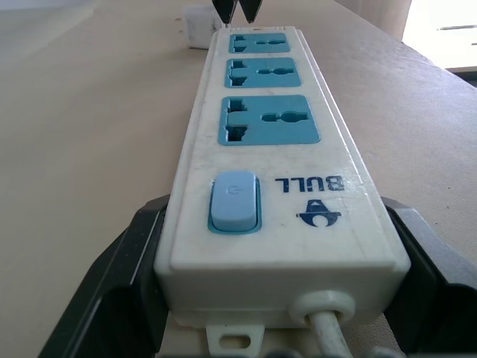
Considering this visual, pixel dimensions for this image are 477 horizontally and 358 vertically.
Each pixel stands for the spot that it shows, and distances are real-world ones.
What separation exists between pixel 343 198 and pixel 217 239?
0.109 feet

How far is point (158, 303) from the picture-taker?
2.65 inches

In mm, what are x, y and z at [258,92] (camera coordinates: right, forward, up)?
(8, 122, 36)

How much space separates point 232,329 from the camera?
79 mm

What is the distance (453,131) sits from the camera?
0.158 m

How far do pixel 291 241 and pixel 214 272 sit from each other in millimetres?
18

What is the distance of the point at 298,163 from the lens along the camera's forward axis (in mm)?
86

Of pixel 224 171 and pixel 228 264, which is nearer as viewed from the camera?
pixel 228 264

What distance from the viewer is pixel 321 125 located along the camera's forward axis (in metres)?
0.101

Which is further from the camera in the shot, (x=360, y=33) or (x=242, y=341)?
(x=360, y=33)

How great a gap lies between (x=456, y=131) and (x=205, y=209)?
0.155 meters

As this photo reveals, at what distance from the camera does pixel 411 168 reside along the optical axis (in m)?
0.136

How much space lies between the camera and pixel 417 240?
0.066 meters

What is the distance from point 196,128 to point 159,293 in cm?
5.9

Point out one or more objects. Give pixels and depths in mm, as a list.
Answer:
- power strip [271, 149]: 92 mm

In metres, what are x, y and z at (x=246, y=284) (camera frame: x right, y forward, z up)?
(0.002, 0.066, -0.024)

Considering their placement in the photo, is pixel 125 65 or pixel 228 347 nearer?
pixel 228 347

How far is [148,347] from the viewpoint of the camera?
67mm
